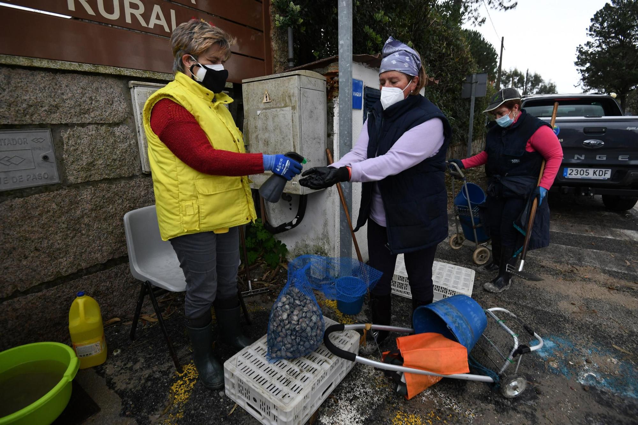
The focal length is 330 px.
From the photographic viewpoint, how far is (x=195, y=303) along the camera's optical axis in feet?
6.85

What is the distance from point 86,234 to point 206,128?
1552mm

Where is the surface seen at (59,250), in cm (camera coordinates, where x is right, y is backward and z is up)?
(-195, -250, -29)

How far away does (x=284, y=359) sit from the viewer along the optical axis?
6.68 feet

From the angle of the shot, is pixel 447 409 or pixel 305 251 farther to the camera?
pixel 305 251

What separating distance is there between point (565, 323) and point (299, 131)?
2.89m

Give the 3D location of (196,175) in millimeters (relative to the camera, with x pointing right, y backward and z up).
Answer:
(-692, -1873, 211)

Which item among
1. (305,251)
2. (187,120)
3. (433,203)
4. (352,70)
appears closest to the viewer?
(187,120)

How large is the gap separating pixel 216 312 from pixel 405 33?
5026mm

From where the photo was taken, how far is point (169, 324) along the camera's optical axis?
9.34ft

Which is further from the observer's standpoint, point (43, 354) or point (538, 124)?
point (538, 124)

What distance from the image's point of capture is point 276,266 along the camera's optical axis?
3816 millimetres

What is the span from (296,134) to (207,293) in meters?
1.59

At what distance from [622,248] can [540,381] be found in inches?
143

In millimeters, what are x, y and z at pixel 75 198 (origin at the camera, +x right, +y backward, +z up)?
(-1864, -2531, 110)

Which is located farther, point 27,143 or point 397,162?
point 27,143

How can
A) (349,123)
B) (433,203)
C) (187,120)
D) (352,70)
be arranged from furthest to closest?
(352,70), (349,123), (433,203), (187,120)

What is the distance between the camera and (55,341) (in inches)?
94.4

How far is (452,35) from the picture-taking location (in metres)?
8.26

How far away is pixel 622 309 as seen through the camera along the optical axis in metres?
3.11

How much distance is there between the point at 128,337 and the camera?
105 inches

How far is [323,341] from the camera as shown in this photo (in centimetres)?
217

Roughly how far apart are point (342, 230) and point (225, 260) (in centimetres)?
108
